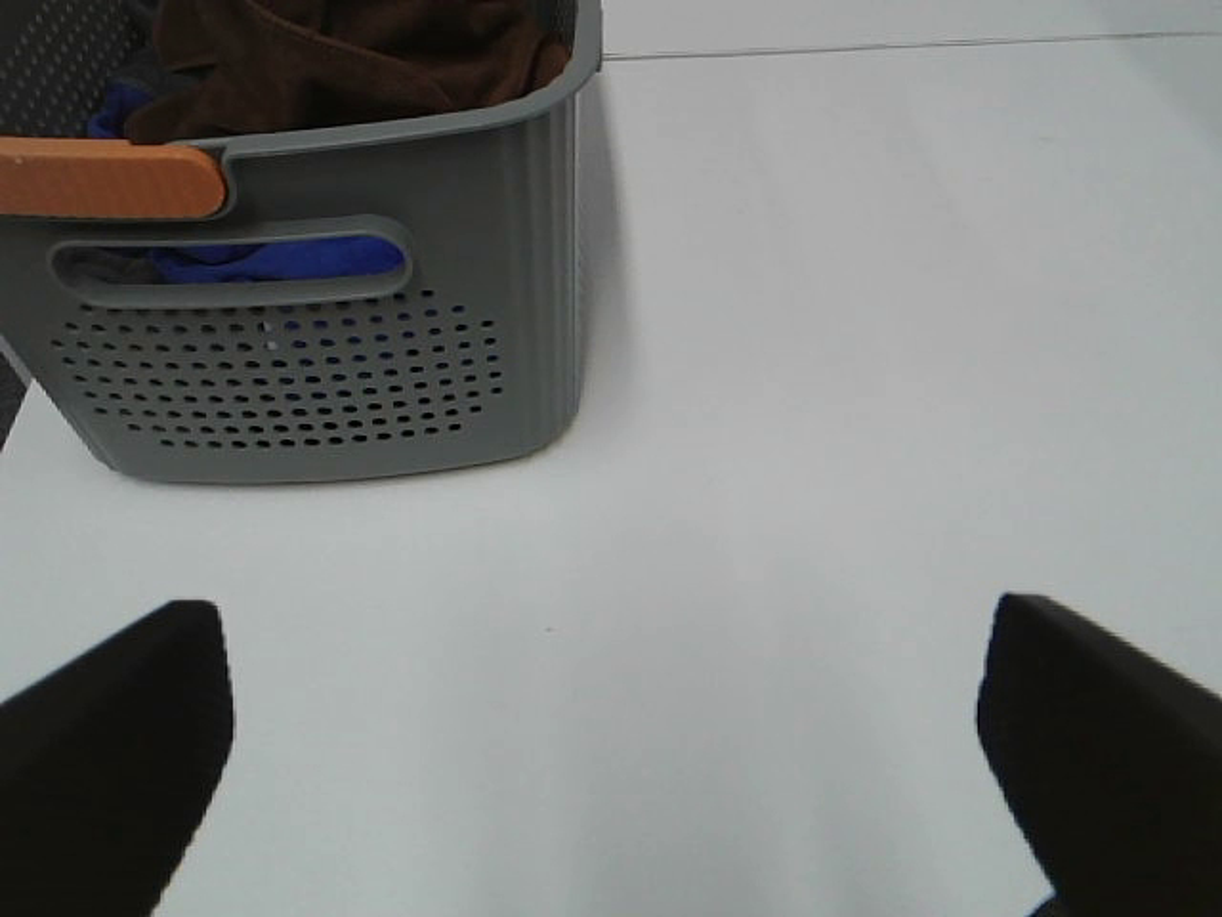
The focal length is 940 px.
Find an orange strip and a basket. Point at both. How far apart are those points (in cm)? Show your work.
Orange strip: at (105, 182), depth ≈ 28.6 cm
Basket: at (327, 365), depth ≈ 37.0 cm
Offset across the image ≈ 6.5 cm
Depth offset = 37.0 − 28.6 = 8.4 cm
Distance = √(offset across the image² + depth offset²) = √(6.5² + 8.4²) = 10.6 cm
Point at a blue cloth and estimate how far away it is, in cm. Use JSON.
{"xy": [289, 258], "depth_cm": 33.8}
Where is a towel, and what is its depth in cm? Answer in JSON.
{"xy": [346, 58], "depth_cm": 42.8}
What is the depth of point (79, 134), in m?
0.477
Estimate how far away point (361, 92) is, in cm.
44.2
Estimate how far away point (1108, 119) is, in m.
0.631
